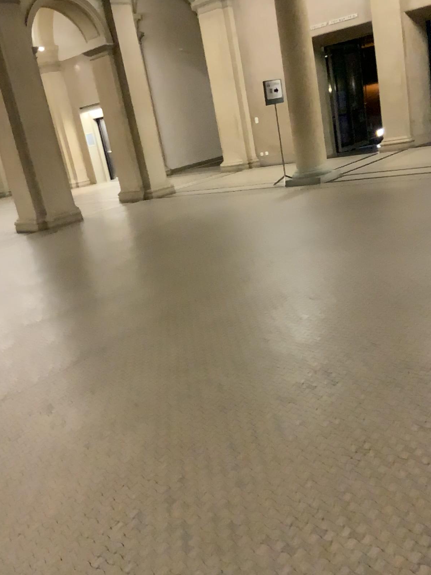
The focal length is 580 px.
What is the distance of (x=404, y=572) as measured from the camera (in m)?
1.67

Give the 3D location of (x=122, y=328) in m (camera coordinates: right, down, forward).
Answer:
(-0.69, 0.31, 4.30)

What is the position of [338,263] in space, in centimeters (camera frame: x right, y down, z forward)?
(104, -20, 488)

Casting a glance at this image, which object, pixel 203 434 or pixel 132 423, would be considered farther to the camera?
pixel 132 423

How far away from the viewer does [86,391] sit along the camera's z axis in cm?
334

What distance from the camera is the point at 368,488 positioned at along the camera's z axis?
206 cm

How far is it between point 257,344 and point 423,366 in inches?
40.4

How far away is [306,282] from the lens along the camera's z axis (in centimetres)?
455

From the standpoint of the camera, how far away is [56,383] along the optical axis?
3.55m

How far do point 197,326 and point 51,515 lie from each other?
1.97 m

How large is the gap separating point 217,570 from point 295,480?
498 millimetres

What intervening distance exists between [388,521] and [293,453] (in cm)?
54

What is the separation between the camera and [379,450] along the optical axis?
2257 millimetres

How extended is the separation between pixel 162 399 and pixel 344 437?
1.05 m

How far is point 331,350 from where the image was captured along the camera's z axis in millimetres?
3259

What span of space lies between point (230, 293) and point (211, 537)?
2.78 meters

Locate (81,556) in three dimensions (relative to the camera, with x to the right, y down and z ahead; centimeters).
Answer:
(-47, 93, 200)

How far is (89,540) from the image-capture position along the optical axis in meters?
2.07

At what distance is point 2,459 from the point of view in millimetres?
2765
